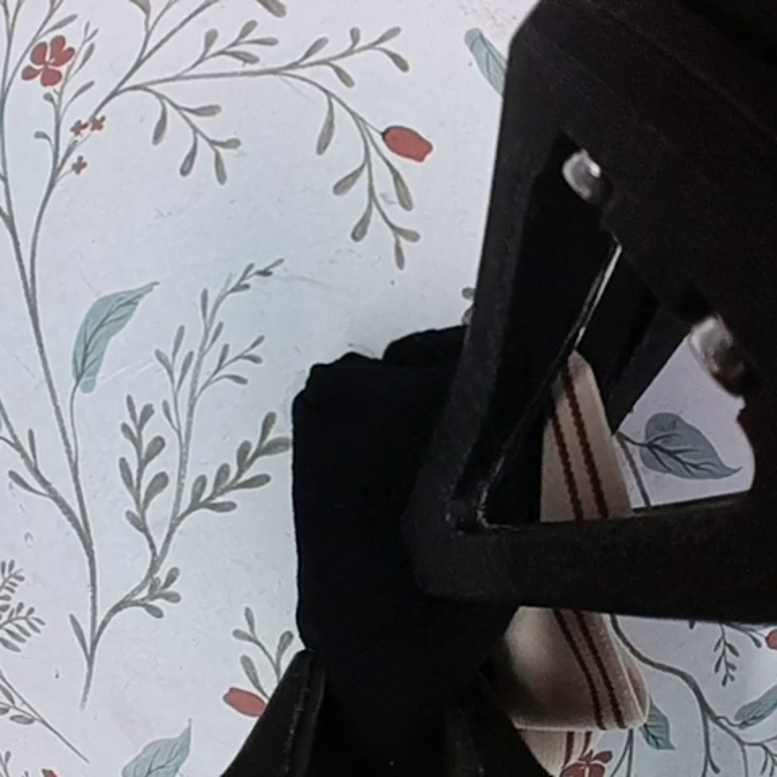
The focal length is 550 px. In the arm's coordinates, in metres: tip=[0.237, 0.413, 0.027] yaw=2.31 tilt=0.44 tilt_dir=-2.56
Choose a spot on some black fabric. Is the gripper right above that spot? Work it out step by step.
Black fabric: pixel (402, 651)
Going straight down, the gripper lands at: (377, 666)
Error right in the image ≈ 0.004 m
Error up in the image ≈ 0.006 m
Image right, in the arm's axes = (cos(yaw), sin(yaw)) = (cos(2.31), sin(2.31)) = (-0.674, 0.739)
Image up, in the arm's axes = (-sin(yaw), cos(yaw)) = (-0.739, -0.674)
Move = error right * image right + error up * image up = 0.004 * (-0.674, 0.739) + 0.006 * (-0.739, -0.674) = (-0.007, -0.001) m
New position = tip + move = (0.237, 0.413) + (-0.007, -0.001) = (0.230, 0.412) m
Distance to move = sqrt((-0.007)^2 + (-0.001)^2) = 0.007 m
Lined up (within 0.02 m)? 0.007 < 0.02, so yes
